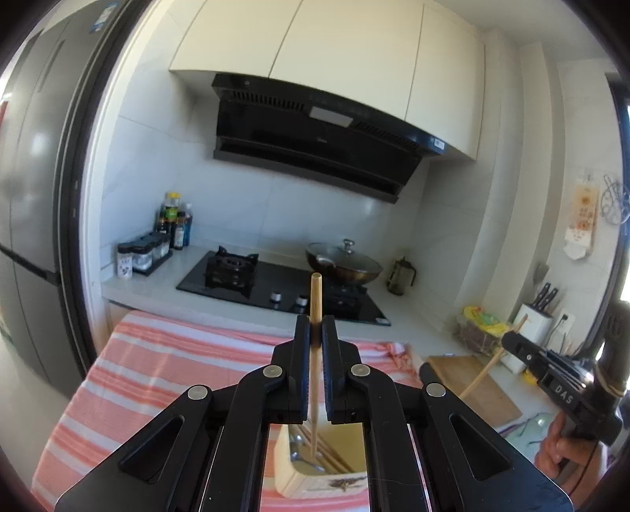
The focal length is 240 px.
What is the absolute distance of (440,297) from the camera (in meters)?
0.94

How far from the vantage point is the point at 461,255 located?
864 millimetres

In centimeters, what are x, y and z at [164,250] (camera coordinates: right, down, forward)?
(-59.7, -4.1, 84.9)

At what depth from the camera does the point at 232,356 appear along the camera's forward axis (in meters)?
0.56

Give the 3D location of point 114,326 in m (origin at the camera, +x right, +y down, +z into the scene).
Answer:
(-0.663, 0.221, 0.590)

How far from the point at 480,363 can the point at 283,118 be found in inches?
45.74

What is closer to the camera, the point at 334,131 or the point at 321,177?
the point at 334,131

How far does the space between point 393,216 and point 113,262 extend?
4.179 ft

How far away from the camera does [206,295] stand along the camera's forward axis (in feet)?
2.32

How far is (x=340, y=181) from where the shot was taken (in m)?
1.05

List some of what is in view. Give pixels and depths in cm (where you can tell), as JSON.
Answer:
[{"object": "fridge", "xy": [36, 197]}, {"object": "cream utensil holder", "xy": [288, 473]}, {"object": "pink striped cloth", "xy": [158, 355], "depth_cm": 46.7}, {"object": "wooden chopstick", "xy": [315, 355]}]

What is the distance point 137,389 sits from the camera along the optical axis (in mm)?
352

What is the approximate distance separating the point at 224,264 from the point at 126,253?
37.3cm

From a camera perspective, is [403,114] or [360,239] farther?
[360,239]

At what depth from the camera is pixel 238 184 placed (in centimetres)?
107.8

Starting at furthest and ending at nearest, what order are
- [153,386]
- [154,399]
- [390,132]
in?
[390,132]
[153,386]
[154,399]

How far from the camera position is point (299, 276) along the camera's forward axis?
1084mm

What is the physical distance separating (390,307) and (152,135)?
119.1cm
